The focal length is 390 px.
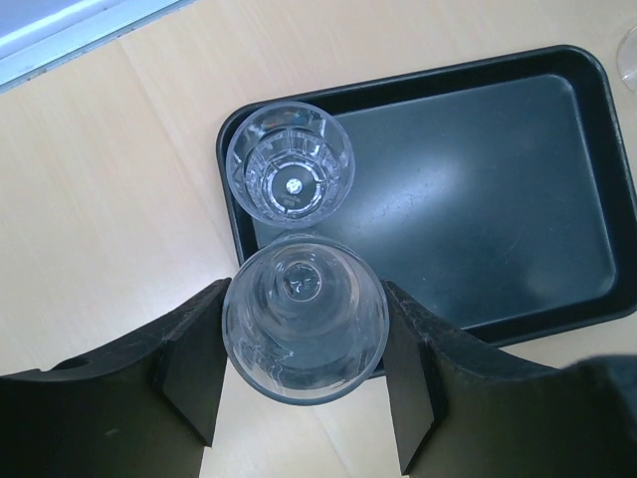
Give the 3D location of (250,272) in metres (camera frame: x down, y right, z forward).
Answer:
(0.009, -0.022, 0.123)

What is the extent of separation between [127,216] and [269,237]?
0.405 feet

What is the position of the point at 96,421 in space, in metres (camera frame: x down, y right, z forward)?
(0.027, -0.034, 0.058)

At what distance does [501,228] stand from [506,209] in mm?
18

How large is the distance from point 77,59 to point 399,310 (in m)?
0.374

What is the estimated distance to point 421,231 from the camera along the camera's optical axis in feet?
1.137

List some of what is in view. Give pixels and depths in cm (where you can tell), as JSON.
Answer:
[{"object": "clear glass", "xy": [303, 319]}, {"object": "short tumbler", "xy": [290, 173], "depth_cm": 34.0}]

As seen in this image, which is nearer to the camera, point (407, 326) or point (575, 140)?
point (407, 326)

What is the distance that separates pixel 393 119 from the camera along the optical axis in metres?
0.348

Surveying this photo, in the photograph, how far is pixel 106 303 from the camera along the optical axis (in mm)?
333

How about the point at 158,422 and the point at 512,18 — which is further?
the point at 512,18

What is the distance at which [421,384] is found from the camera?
0.279ft

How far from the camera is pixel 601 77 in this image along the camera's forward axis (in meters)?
0.334

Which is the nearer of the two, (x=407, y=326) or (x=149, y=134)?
(x=407, y=326)

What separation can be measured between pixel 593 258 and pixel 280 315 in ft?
1.132

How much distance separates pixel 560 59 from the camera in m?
0.341

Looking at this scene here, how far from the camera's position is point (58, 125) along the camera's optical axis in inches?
13.17

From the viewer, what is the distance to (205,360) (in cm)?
10.9
